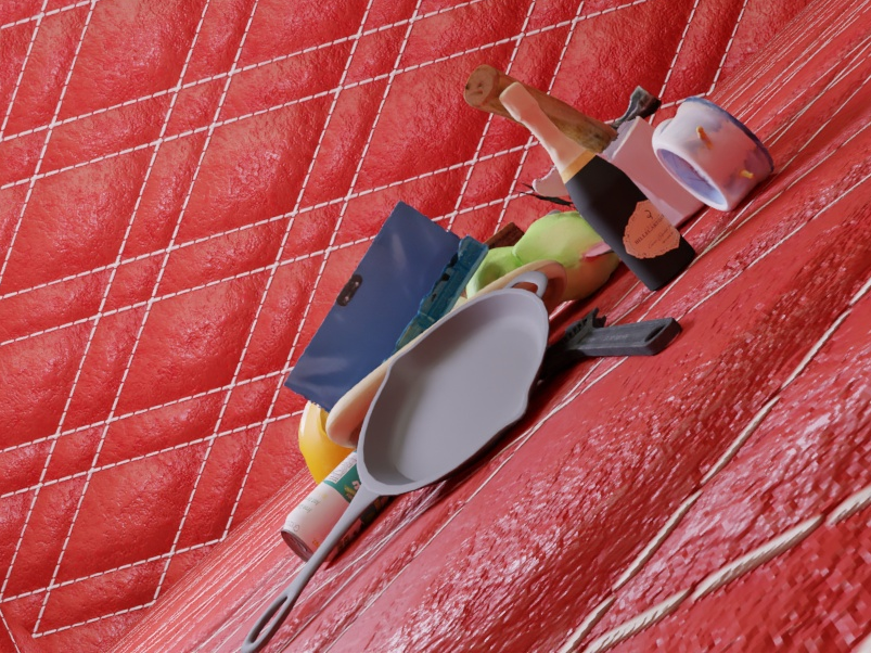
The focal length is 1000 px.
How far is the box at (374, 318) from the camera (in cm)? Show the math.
Opposite edges: (442, 228), (324, 410)
Actual size ≈ 21.6 cm
Size in the image = √((442 − 324)² + (410 − 228)²) = 217 px
Distance from the camera = focal length × actual size / size in the image = 1000 × 21.6 / 217 = 99.5 cm
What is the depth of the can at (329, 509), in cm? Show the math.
Opposite edges: (280, 532), (356, 457)
Actual size ≈ 9.5 cm
Size in the image = √((356 − 280)² + (532 − 457)²) = 107 px
Distance from the camera = focal length × actual size / size in the image = 1000 × 9.5 / 107 = 88.8 cm
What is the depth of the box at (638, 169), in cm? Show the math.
Opposite edges: (538, 194), (649, 123)
Actual size ≈ 12.1 cm
Size in the image = √((649 − 538)² + (194 − 123)²) = 132 px
Distance from the camera = focal length × actual size / size in the image = 1000 × 12.1 / 132 = 91.7 cm
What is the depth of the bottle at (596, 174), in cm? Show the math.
Opposite edges: (505, 89), (677, 275)
Actual size ≈ 18.8 cm
Size in the image = √((677 − 505)² + (275 − 89)²) = 253 px
Distance from the camera = focal length × actual size / size in the image = 1000 × 18.8 / 253 = 74.3 cm
